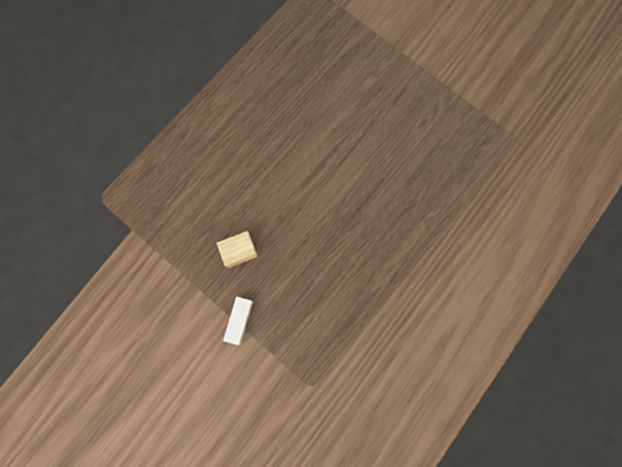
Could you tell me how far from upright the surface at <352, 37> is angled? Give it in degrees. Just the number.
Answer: 90
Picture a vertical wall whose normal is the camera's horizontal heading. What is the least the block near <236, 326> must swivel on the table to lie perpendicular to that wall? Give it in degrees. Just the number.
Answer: 18
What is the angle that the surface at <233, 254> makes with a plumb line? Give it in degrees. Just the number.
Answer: 90
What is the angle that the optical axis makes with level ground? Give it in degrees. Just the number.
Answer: 79
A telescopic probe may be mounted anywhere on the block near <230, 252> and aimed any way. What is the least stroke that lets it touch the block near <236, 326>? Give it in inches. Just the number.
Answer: 1.8
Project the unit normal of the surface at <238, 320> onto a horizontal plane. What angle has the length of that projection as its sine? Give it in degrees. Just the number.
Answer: 1
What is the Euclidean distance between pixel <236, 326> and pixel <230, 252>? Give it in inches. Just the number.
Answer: 4.1
